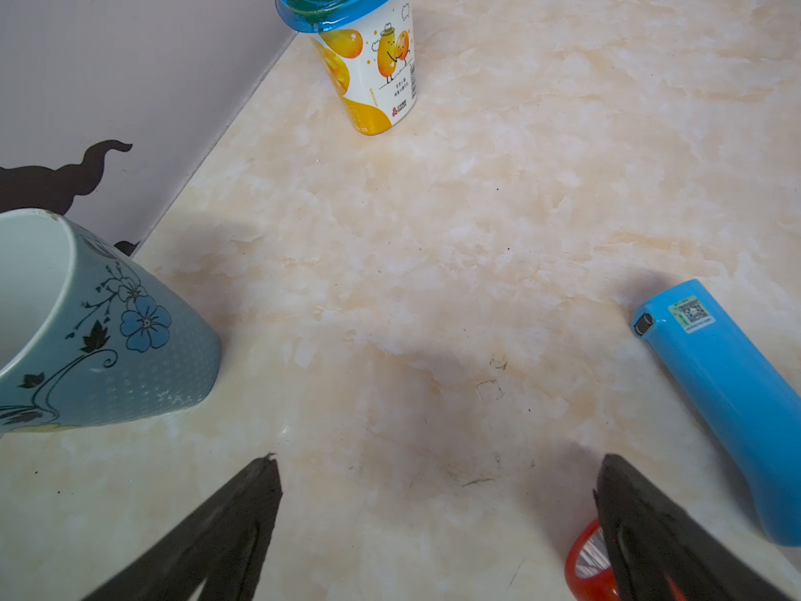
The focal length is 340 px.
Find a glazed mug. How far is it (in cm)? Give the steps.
Position in the image: (78, 345)
Edges: (83, 228), (83, 425)
Size in the image = 425 - 228 = 197 px
Real size ≈ 8.0 cm
Distance from the camera = focal length × real size / size in the image = 340 × 8.0 / 197 = 13.8 cm
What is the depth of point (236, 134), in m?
0.306
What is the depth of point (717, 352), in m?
0.159
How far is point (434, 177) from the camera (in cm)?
25.9
